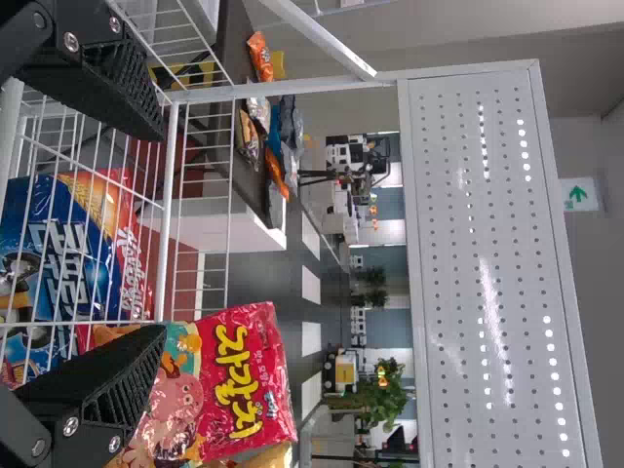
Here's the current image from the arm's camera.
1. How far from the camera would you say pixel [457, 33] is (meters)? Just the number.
1.801
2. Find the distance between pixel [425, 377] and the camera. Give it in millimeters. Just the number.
453
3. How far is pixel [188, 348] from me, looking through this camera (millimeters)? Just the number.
428
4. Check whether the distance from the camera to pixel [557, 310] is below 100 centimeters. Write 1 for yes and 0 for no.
1
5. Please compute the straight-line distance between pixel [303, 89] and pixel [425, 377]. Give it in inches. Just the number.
16.8
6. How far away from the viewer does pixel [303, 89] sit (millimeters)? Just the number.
566
